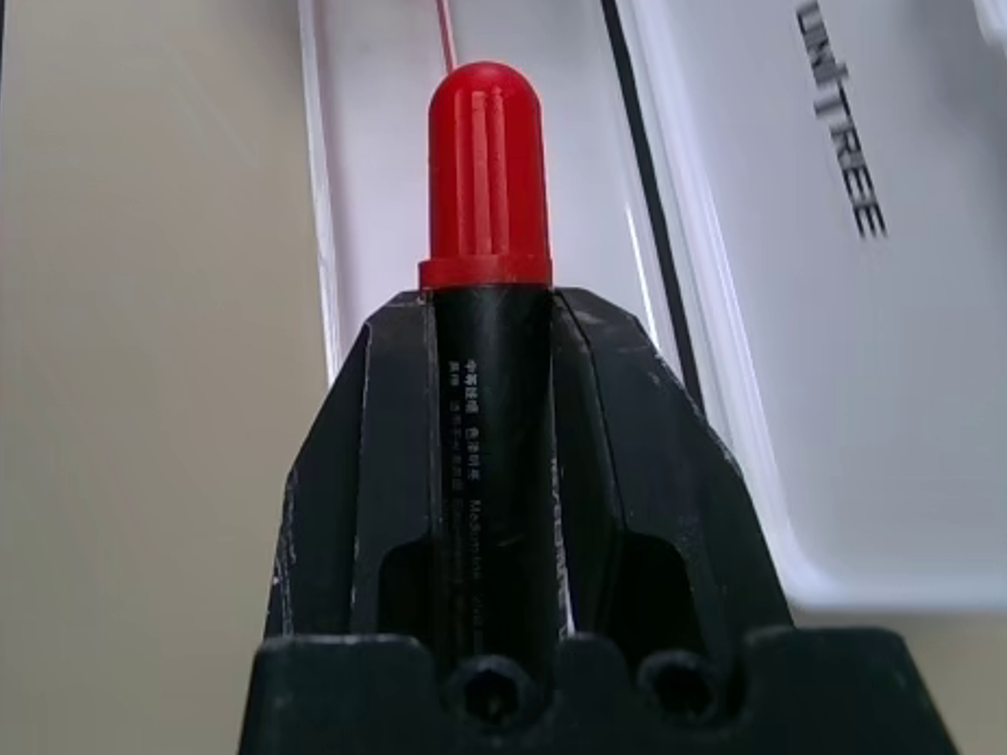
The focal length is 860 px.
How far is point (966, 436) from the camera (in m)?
0.145
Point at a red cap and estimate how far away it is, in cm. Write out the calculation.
Position in the image: (490, 238)
Edge pixels: (431, 176), (542, 176)
Apparent size = 542 - 431 = 111 px
Real size: about 1.6 cm
Distance = focal length * real size / apparent size = 860 * 1.6 / 111 = 12.4 cm
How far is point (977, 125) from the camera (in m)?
0.145
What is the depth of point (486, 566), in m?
0.102
